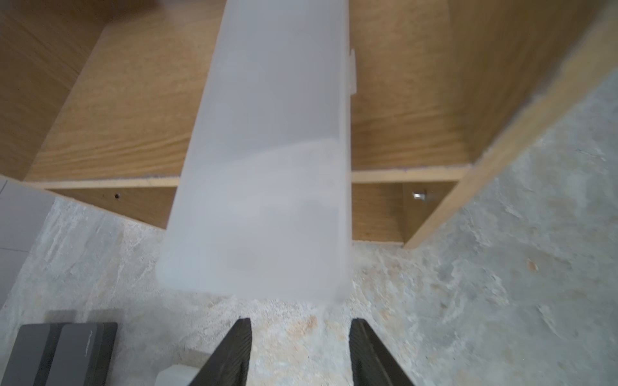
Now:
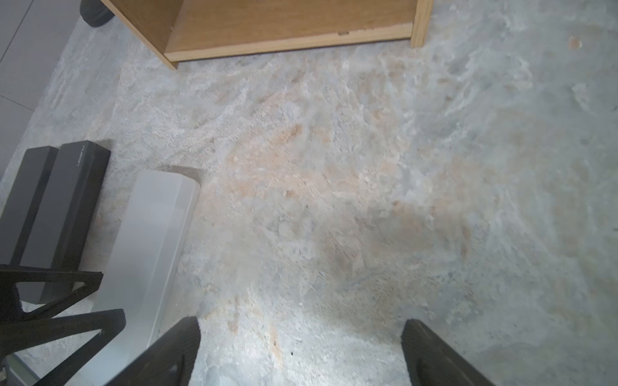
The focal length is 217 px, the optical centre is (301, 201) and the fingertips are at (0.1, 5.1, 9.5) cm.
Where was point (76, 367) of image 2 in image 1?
out of view
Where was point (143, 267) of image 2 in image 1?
out of view
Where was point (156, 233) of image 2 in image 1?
out of view
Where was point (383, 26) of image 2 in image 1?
[379, 240]
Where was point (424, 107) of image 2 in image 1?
[424, 312]
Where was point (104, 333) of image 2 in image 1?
out of view
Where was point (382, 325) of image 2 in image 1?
out of view
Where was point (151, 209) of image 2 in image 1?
out of view
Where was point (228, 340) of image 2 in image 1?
out of view
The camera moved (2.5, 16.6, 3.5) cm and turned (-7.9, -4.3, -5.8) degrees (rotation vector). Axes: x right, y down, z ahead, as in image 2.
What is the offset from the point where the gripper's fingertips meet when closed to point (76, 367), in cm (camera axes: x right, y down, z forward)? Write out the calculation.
Match in image 1: out of view, so can't triangulate
Depth ≈ 16.9 cm
Right of the camera ≈ -17.6 cm
Down from the camera ≈ 12.2 cm
Offset = (right, down, depth) − fingertips = (-17.6, 12.2, 16.9) − (0.1, 5.1, 9.5) = (-17.7, 7.1, 7.4) cm
Between the fingers? no
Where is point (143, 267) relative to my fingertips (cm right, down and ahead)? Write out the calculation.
Match in image 1: out of view, so can't triangulate
Depth ≈ 24.4 cm
Right of the camera ≈ -17.8 cm
Down from the camera ≈ 7.0 cm
Offset = (right, down, depth) − fingertips = (-17.8, 7.0, 24.4) − (0.1, 5.1, 9.5) = (-17.9, 1.9, 14.9) cm
Between the fingers? no
